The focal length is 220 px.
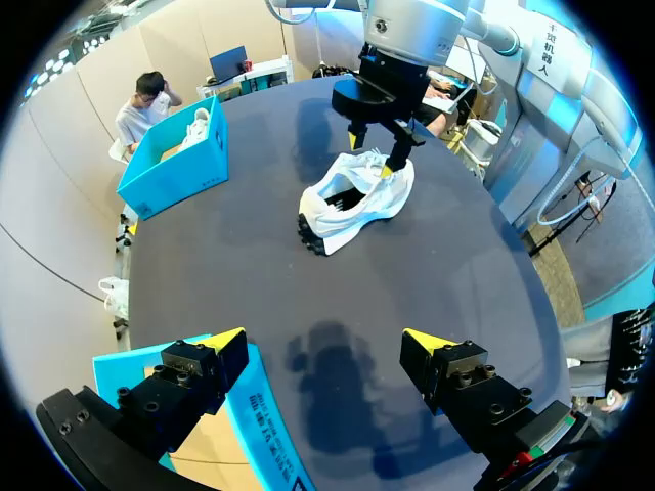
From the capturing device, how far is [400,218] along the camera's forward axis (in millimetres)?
424

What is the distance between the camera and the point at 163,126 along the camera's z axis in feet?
1.737

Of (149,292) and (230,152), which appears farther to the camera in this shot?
(230,152)

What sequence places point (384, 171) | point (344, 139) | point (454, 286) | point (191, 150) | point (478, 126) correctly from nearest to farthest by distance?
point (384, 171) < point (454, 286) < point (191, 150) < point (344, 139) < point (478, 126)

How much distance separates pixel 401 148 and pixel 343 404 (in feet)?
1.261

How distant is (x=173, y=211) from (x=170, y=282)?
21.2 centimetres

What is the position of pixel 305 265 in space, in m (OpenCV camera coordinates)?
(-0.036, 0.027, 0.386)

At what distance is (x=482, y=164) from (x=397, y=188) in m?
1.551

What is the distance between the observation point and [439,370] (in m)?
0.066

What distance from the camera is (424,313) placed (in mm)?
334

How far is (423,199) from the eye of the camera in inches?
17.52

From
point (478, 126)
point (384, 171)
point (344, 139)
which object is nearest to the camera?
point (384, 171)

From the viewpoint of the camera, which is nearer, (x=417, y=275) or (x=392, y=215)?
(x=417, y=275)

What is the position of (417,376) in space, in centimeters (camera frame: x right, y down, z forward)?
(4.4, 6.1, 8.5)

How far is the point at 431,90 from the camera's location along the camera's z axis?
1.100 m

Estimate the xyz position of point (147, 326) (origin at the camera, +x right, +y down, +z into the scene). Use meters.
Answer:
(-0.387, 0.167, 0.331)

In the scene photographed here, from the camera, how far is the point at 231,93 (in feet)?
4.816

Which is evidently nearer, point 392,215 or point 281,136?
point 392,215

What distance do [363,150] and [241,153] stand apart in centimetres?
35.1

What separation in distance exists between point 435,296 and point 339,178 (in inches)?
10.72

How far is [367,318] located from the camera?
0.338 meters

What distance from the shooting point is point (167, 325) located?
335 millimetres
